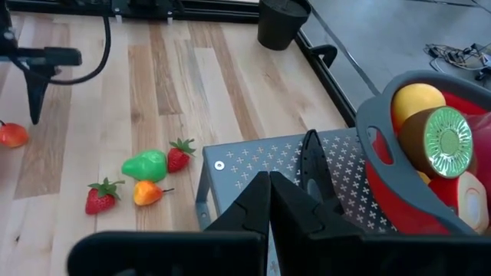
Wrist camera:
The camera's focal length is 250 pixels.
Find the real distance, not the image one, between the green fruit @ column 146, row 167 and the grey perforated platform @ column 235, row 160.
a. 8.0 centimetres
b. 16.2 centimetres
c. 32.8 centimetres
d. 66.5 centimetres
b

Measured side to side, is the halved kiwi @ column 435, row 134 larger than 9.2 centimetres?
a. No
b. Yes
a

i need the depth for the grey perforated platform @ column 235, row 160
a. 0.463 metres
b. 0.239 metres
b

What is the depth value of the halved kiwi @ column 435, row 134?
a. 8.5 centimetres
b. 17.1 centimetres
b

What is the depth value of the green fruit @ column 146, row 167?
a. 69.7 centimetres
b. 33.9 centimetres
b

